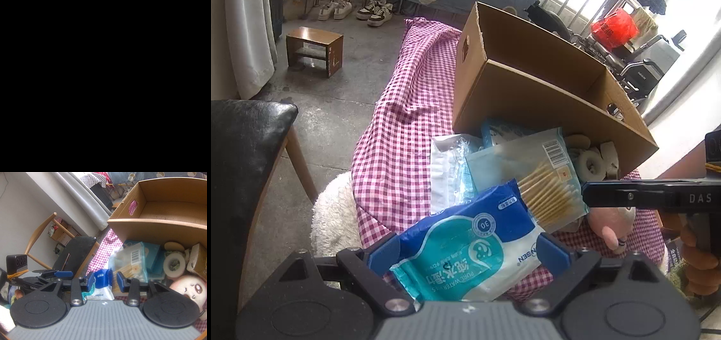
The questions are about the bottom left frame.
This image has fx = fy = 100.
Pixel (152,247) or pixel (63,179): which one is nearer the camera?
pixel (152,247)
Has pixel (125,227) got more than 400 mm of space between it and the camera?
no
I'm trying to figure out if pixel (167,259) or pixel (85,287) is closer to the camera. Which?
pixel (85,287)
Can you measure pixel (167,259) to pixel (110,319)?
approx. 184 mm
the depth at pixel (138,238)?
approx. 260 mm
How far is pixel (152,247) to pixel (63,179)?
approx. 1319 mm
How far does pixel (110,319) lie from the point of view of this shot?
approx. 50 mm
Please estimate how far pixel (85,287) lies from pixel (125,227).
approx. 203 mm
